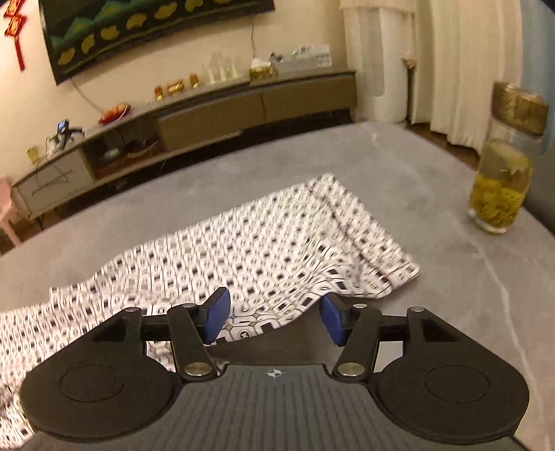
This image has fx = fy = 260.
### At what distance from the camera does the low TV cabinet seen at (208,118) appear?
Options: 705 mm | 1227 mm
1227 mm

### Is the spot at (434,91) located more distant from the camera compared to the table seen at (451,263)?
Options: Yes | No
Yes

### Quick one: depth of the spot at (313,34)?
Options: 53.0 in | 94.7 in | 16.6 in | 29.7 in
53.0 in

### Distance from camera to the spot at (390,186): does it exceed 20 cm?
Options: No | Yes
Yes

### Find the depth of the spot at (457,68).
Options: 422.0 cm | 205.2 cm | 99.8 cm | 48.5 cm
99.8 cm

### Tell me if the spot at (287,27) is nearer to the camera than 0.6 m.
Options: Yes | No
No

